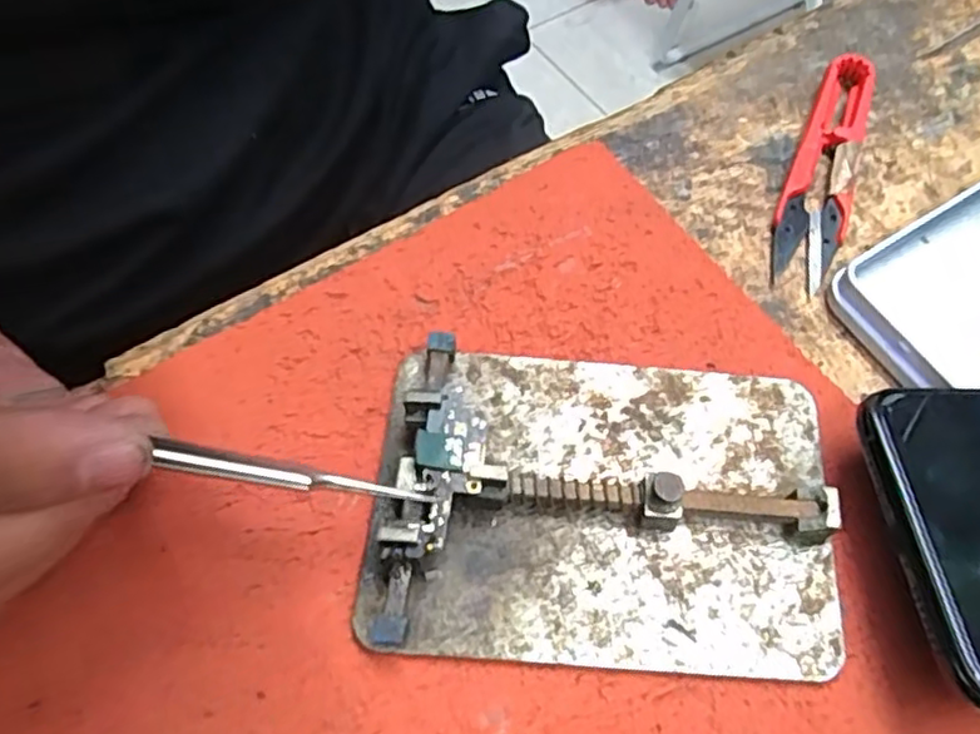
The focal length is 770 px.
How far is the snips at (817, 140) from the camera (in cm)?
26.7
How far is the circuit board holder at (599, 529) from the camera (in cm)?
19.6
